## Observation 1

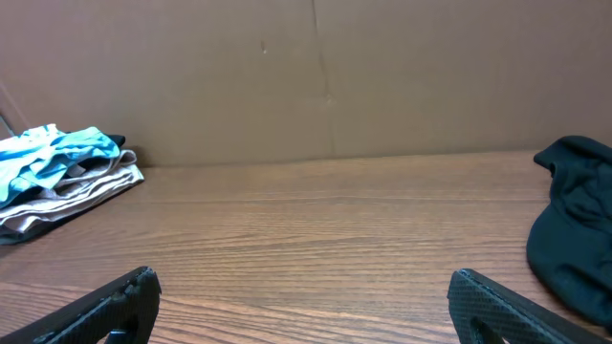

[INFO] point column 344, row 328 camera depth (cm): 29.0
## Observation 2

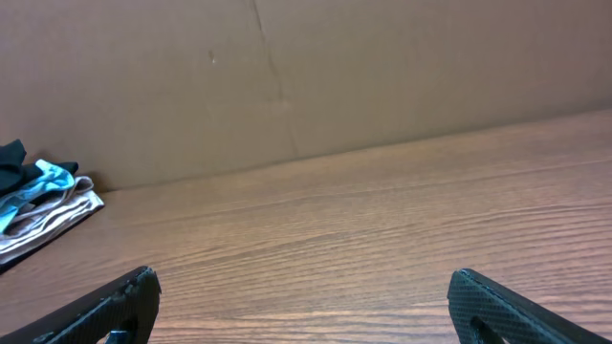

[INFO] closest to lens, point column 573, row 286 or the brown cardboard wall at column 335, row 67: point column 573, row 286
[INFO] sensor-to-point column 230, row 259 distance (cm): 41.1
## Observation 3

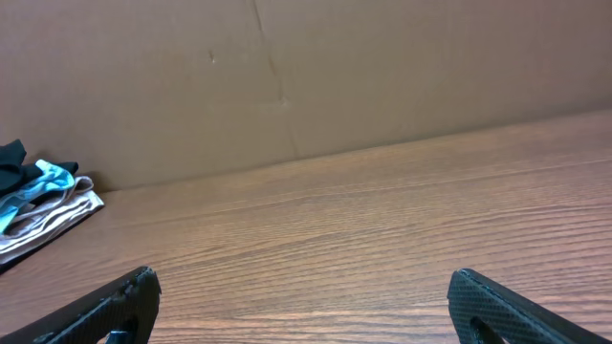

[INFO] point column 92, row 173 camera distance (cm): 72.4
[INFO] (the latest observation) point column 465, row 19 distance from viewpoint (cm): 49.7
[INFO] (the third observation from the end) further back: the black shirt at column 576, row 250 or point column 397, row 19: point column 397, row 19
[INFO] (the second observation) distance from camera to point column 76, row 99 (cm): 62.0
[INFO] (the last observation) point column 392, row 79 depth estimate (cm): 55.4
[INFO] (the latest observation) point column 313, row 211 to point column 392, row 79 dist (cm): 28.1
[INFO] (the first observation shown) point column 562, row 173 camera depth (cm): 42.2
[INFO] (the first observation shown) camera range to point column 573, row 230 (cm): 33.1
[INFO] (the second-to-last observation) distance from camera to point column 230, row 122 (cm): 61.8
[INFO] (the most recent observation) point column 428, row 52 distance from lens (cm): 52.7
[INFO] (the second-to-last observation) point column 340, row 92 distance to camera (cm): 57.3
